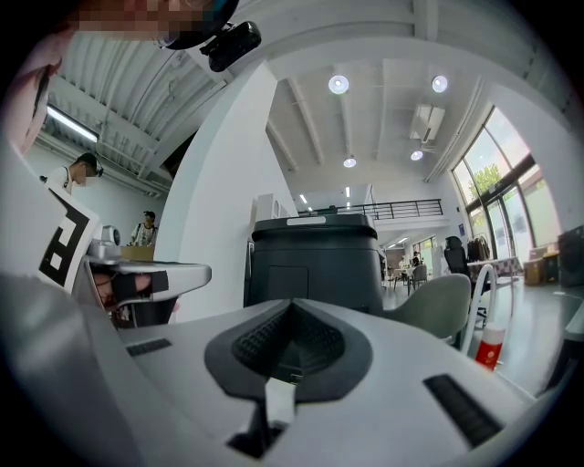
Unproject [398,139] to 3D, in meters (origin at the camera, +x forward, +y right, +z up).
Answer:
(3.654, 3.801, 3.328)

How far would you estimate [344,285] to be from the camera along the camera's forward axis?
1.336ft

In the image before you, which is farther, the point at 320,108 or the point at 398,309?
the point at 320,108

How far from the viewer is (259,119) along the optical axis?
1.980 ft

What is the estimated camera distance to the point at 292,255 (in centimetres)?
47.4

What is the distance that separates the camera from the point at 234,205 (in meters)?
0.443

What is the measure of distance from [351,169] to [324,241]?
19.707 feet

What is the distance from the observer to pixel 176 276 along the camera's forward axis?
0.354 ft

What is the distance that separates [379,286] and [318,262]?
22.8 centimetres

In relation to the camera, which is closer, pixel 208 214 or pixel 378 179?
pixel 208 214

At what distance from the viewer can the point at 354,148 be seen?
4.636 metres

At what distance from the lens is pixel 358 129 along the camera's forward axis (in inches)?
152.74

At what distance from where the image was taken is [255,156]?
574 millimetres

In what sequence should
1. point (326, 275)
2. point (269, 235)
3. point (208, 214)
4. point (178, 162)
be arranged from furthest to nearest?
point (178, 162), point (269, 235), point (326, 275), point (208, 214)

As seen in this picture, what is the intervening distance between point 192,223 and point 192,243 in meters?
0.050

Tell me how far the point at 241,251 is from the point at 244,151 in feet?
1.294

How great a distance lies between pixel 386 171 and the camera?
4720 millimetres

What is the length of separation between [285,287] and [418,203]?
625.3 centimetres

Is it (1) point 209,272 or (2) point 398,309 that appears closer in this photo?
(1) point 209,272

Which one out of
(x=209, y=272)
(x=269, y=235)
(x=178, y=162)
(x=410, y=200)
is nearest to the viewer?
(x=209, y=272)

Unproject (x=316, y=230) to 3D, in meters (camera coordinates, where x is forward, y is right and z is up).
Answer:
(0.473, 0.083, 0.005)

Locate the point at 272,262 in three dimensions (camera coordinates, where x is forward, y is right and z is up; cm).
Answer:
(49.2, -7.3, -11.2)

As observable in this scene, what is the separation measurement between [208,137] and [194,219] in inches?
12.07
